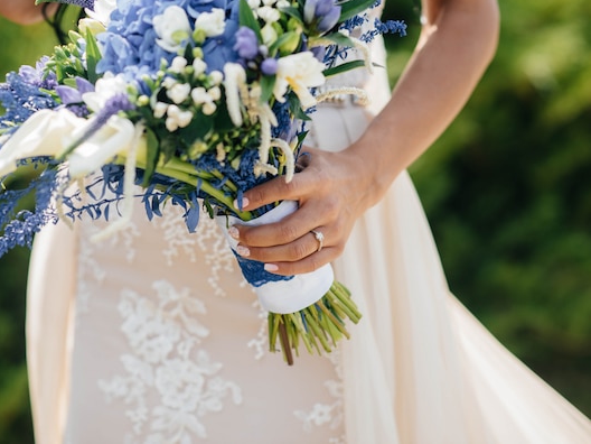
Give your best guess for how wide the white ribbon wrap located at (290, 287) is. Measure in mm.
82 mm or so.

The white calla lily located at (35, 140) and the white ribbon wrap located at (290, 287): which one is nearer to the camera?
The white calla lily is closest.

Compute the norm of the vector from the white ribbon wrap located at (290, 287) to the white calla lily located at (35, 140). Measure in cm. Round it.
It's about 35 cm.

